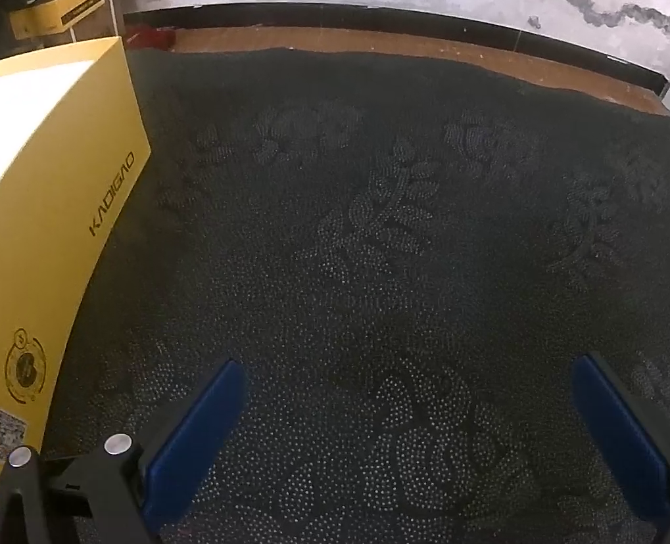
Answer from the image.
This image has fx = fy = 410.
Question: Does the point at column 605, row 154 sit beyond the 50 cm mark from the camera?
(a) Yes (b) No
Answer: b

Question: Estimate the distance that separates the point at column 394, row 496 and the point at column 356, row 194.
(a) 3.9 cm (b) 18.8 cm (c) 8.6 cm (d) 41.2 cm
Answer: b

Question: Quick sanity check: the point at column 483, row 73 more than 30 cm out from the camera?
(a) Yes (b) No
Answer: a

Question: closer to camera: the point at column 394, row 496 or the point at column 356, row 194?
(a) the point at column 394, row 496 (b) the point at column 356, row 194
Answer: a

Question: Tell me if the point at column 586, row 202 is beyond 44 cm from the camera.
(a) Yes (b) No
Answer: b

